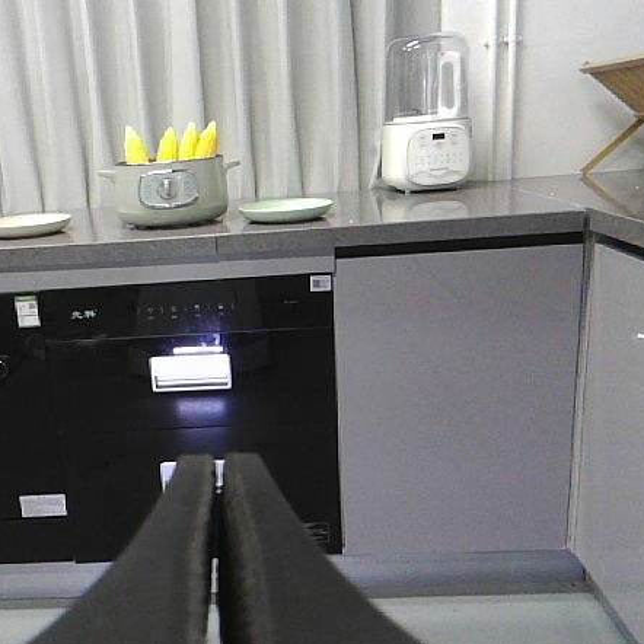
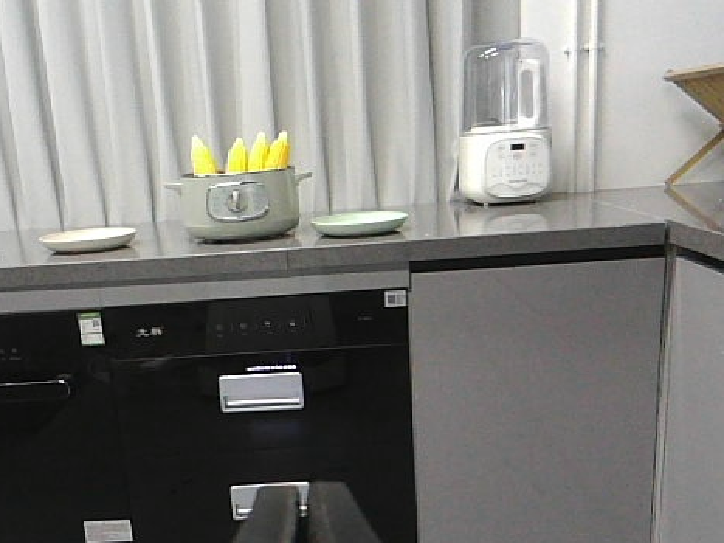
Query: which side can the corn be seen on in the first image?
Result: left
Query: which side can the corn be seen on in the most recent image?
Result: left
